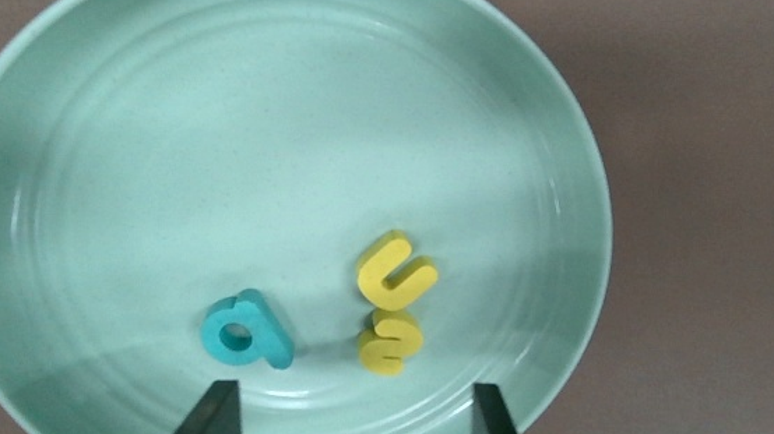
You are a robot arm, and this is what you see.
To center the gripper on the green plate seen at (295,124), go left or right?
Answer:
Left, as far as I can tell.
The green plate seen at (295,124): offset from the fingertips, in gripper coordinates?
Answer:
It's 0.8 inches to the left, 3.4 inches up and 0.5 inches forward in the gripper's frame.
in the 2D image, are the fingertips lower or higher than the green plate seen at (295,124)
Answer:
In the 2D image, the fingertips appear lower than the green plate seen at (295,124).
